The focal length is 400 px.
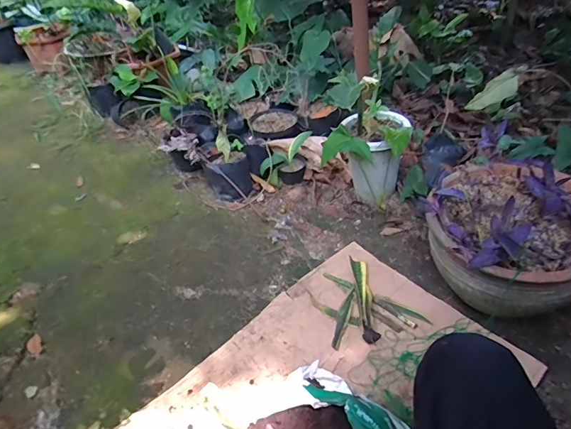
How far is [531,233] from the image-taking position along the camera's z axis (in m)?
0.76

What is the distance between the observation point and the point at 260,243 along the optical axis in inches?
43.92

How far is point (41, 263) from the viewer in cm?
116.6

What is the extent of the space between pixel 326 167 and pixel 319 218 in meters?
0.21

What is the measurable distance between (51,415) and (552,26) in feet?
7.03

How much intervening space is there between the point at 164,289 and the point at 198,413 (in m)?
0.35

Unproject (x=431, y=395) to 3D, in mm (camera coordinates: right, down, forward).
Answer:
(146, 180, 390)

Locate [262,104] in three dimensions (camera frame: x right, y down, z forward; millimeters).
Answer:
(-83, -412, 1505)

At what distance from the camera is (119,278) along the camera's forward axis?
1.10 meters

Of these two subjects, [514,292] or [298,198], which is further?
[298,198]

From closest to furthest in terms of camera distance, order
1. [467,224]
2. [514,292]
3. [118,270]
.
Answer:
1. [514,292]
2. [467,224]
3. [118,270]

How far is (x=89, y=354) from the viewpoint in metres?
0.93

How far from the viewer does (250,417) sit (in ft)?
2.40

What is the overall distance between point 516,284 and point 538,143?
619 millimetres

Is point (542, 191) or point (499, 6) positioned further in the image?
point (499, 6)

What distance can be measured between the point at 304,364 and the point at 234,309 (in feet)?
0.75

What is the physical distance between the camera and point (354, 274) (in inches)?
38.20

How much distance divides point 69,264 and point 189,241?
341mm

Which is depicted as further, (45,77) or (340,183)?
(45,77)

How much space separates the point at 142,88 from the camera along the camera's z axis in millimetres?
1648

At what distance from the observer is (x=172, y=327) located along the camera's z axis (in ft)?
3.13

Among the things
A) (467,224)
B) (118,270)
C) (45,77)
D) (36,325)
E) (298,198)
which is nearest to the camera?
(467,224)

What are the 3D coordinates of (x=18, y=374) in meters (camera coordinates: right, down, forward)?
(-0.594, 0.357, 0.919)
